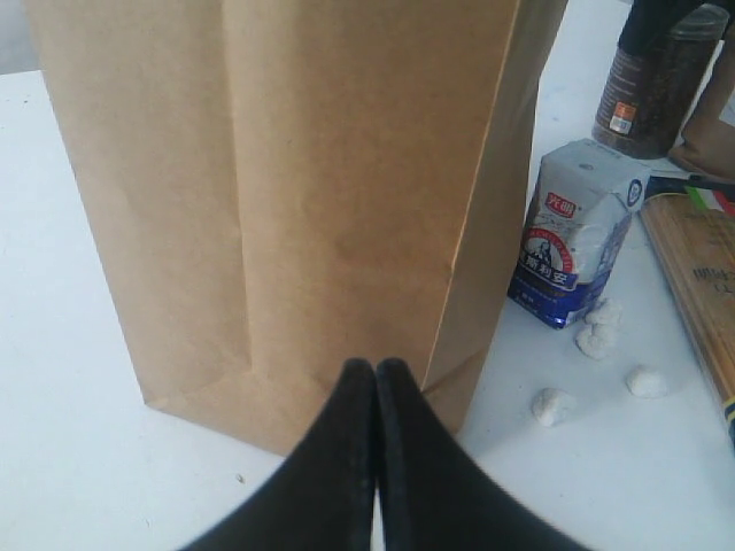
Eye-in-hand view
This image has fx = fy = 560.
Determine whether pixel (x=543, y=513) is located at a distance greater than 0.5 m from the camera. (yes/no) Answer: no
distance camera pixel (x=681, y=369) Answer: about 0.319 m
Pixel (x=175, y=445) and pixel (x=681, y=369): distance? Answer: about 0.272 m
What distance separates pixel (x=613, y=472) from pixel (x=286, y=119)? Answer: about 0.226 m
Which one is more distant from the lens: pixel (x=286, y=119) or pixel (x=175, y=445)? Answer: pixel (x=175, y=445)
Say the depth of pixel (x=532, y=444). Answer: about 0.277 m
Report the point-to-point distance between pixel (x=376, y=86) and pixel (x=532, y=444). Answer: about 0.206 m
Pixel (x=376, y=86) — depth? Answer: about 0.144 m
